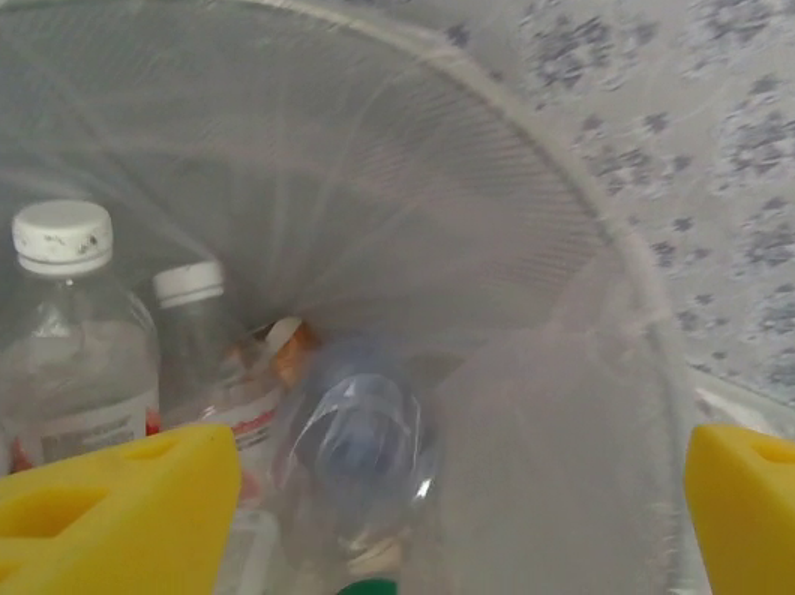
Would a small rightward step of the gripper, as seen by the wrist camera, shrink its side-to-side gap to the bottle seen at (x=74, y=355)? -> no
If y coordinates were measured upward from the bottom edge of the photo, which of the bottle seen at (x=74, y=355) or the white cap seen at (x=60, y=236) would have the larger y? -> the white cap
